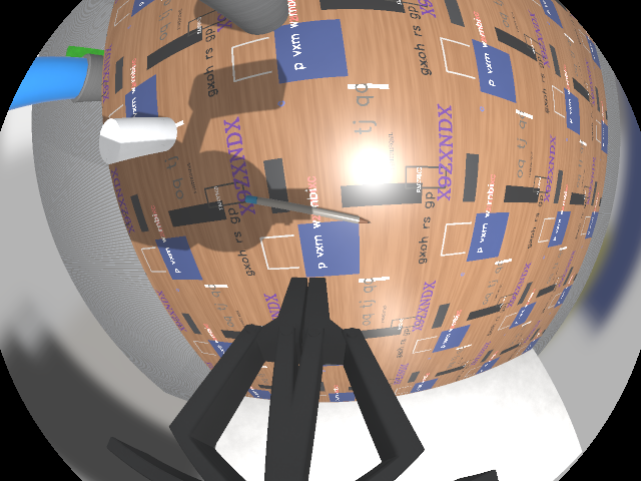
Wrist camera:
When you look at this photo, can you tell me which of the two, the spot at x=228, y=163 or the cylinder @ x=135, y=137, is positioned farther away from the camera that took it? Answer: the spot at x=228, y=163
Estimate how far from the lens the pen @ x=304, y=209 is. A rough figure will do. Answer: 21 cm
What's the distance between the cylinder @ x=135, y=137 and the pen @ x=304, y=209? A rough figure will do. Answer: 19 cm
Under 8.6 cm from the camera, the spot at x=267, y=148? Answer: nope
